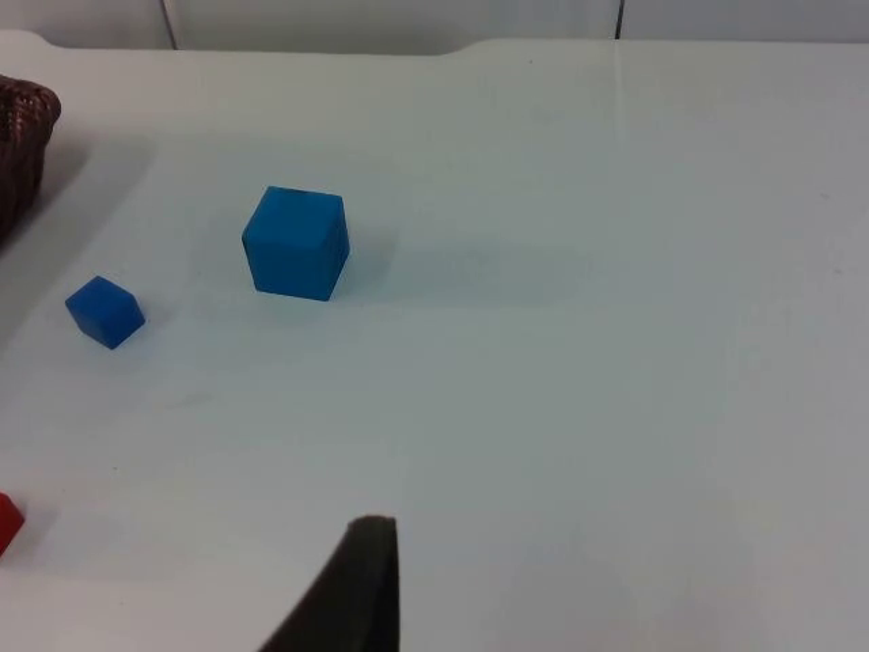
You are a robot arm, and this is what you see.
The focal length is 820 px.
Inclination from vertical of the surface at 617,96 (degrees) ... 90
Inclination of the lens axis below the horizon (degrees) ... 48
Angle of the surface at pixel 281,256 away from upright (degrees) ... 3
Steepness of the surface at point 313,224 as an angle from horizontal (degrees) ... 3
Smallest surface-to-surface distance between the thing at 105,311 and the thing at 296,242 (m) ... 0.07
